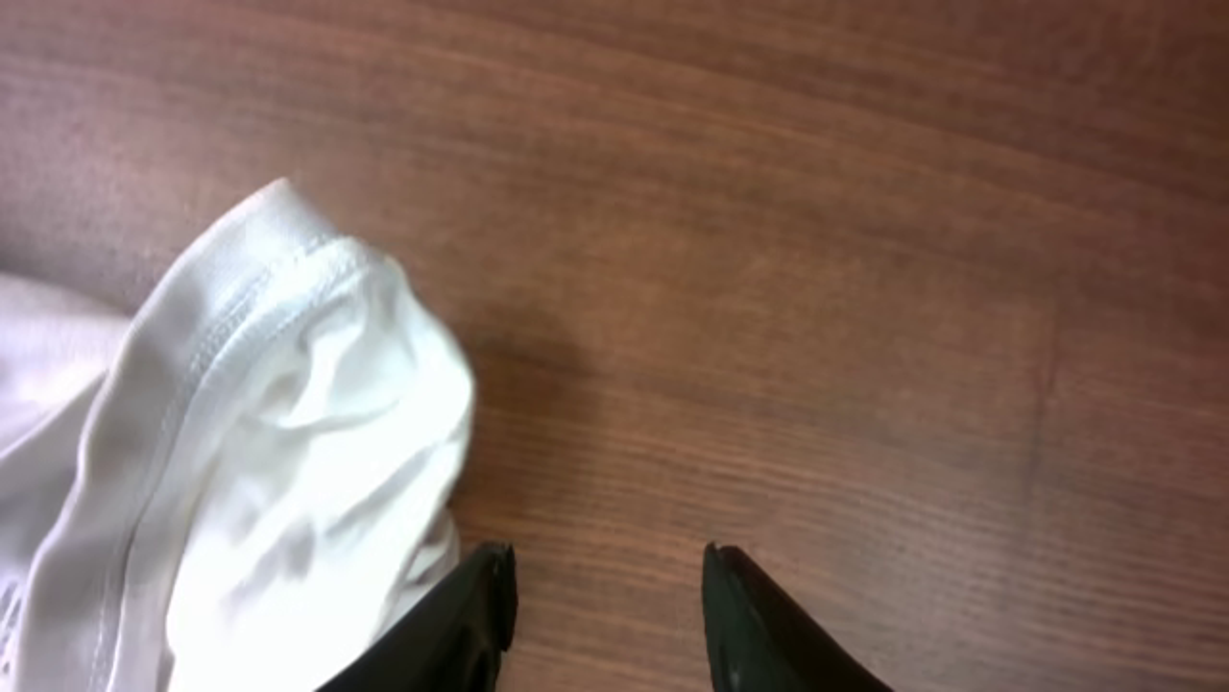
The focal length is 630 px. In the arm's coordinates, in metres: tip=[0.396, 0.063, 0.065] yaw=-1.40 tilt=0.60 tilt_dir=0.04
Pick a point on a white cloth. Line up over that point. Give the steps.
White cloth: at (250, 539)
Going straight down, the gripper lands at: (584, 517)
Offset right in the image ≈ -0.074 m
Offset up in the image ≈ -0.003 m
Image right, in the arm's axes = (cos(yaw), sin(yaw)) = (cos(-1.40), sin(-1.40)) = (0.170, -0.985)
Image up, in the arm's axes = (-sin(yaw), cos(yaw)) = (0.985, 0.170)
Move = offset right * image right + offset up * image up = -0.074 * (0.170, -0.985) + (-0.003) * (0.985, 0.170) = (-0.016, 0.072) m
Target = tip + move = (0.396, 0.063) + (-0.016, 0.072) = (0.380, 0.135) m
Distance to move = sqrt((-0.016)^2 + 0.072^2) = 0.074 m
Lined up to begin with (within 0.02 m)? 0.074 >= 0.02, so no
